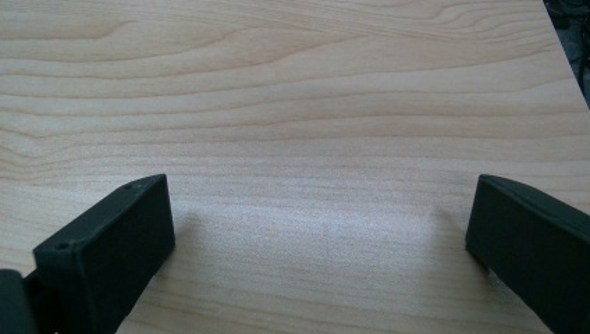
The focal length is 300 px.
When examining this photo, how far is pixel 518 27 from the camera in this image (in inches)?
5.58

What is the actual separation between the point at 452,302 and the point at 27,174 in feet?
0.487

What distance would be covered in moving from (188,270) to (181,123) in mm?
56

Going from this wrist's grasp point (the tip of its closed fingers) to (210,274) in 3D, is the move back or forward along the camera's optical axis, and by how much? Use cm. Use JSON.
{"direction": "back", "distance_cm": 2.0}

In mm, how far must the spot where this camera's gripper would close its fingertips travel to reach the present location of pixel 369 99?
43

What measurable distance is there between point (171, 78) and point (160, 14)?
1.68 inches

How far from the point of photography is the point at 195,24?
0.466 ft

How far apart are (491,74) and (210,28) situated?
0.127m

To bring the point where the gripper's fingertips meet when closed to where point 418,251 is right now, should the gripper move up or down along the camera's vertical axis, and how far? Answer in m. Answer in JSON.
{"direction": "down", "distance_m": 0.018}

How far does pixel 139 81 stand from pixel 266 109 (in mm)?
56

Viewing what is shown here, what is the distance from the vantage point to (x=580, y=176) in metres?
0.107

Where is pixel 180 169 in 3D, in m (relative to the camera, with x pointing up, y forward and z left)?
(0.000, 0.108, 0.041)

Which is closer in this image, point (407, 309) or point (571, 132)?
point (407, 309)

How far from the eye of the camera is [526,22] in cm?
14.3

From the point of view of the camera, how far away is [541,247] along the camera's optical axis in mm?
63

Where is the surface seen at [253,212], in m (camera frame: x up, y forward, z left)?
(-0.015, 0.101, 0.013)

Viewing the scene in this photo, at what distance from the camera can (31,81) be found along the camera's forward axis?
0.126 meters

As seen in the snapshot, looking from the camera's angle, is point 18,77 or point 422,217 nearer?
point 422,217

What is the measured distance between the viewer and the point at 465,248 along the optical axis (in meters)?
0.096

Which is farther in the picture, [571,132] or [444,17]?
[444,17]

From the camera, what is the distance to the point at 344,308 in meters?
0.088

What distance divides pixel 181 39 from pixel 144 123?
0.047 m

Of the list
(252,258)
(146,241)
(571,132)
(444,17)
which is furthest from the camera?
(444,17)

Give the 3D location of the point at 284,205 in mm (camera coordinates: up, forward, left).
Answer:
(-13, 102, 3)

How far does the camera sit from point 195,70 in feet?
0.424

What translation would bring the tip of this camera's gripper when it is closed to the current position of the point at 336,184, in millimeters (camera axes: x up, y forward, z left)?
(2, -7, -6)

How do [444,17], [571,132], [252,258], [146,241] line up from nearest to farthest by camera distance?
[146,241]
[252,258]
[571,132]
[444,17]
